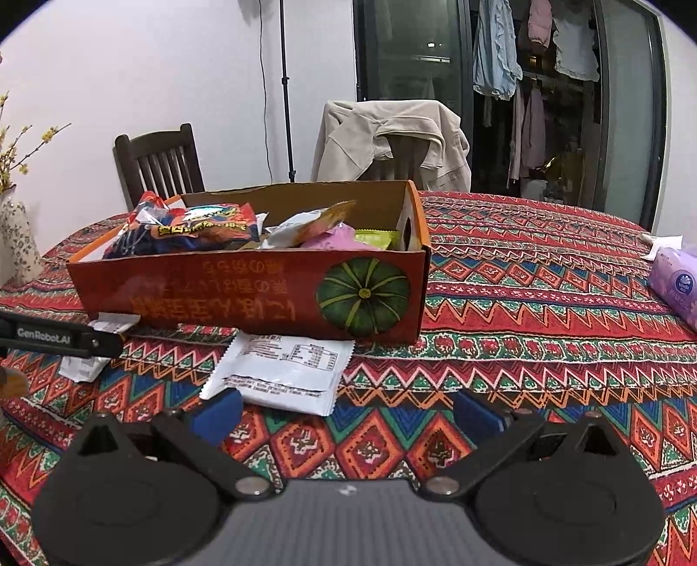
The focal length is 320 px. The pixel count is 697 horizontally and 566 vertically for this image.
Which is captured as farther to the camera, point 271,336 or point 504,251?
point 504,251

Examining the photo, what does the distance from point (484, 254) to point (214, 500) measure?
0.36 m

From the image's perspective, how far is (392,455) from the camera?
149 millimetres

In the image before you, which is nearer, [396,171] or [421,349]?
[421,349]

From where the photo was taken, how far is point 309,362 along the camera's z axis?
19.4 centimetres

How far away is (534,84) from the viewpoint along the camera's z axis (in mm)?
2099

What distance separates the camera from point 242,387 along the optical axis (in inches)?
6.93

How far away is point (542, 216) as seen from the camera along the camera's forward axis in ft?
1.61

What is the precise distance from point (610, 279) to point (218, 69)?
1583 millimetres

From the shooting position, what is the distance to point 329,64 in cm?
139.9

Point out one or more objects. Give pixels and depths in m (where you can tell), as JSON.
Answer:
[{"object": "beige jacket", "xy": [356, 136], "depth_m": 1.007}, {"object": "purple tissue pack", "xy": [677, 283]}]

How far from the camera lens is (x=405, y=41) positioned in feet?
4.60

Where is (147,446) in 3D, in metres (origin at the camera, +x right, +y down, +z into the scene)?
(-0.058, 0.037, 0.074)

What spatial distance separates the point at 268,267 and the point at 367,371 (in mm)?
89

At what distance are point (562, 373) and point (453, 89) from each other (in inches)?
78.25

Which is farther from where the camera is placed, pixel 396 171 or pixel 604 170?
pixel 604 170

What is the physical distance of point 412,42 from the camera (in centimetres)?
140.5

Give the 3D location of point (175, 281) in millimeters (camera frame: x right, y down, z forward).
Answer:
(-126, -24, 210)
